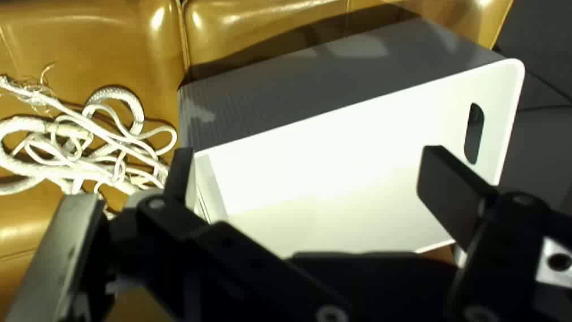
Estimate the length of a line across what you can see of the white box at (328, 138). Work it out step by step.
Real span ~ 38.4 cm
Edges: (183, 144), (510, 131)
Span in pixels = sqrt((510 - 183)**2 + (144 - 131)**2) = 327 px
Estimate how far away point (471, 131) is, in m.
0.583
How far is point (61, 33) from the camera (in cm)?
51.6
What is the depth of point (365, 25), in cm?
58.5
